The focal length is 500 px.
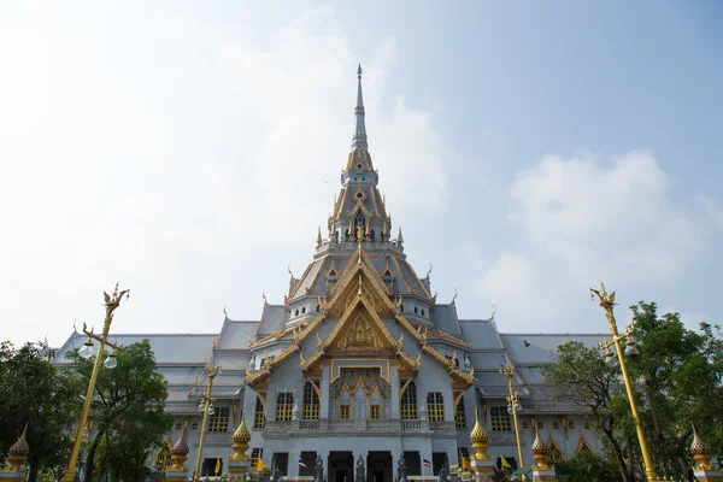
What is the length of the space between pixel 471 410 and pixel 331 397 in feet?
35.8

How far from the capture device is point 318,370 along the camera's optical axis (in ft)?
96.1

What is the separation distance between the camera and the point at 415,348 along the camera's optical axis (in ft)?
101

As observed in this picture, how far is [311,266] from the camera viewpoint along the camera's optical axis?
144 feet

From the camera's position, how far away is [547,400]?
3528 centimetres

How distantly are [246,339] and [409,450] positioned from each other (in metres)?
18.8

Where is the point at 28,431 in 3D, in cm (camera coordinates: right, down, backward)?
(-1282, 735, -1928)

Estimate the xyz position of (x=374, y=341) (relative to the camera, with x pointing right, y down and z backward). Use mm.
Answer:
(741, 5890, -29344)

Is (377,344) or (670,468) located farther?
(377,344)

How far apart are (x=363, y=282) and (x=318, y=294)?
813 centimetres

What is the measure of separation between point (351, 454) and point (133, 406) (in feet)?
38.4

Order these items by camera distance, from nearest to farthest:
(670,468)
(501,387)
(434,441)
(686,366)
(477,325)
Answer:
(686,366) < (670,468) < (434,441) < (501,387) < (477,325)

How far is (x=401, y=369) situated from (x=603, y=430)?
35.2ft

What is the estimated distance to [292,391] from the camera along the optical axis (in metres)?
29.2

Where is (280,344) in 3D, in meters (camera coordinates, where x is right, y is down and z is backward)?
(-5.87, 7.43, -36.16)

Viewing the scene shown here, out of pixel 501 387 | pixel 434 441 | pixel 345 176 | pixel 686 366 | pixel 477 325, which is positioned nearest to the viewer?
pixel 686 366

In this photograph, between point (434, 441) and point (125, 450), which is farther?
point (434, 441)

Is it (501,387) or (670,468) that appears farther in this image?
(501,387)

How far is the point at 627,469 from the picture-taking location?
2270 cm

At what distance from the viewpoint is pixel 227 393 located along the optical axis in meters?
34.4

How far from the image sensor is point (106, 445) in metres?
24.3

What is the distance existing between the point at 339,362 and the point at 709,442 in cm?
1758

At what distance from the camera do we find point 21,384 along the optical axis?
1958 cm
